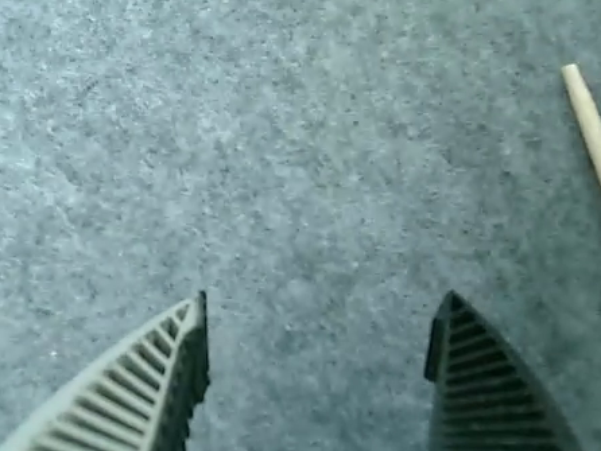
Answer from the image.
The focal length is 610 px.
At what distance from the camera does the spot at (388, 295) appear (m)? About 0.152 metres from the camera.
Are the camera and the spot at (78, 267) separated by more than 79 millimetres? yep
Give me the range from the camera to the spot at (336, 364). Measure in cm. It's roughly 15.1 centimetres from the lens.
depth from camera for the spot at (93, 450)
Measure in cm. Roughly 8.2 centimetres from the viewpoint.
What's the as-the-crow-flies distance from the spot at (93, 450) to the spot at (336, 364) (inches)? Estimated: 3.1 inches.
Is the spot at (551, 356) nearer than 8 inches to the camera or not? yep
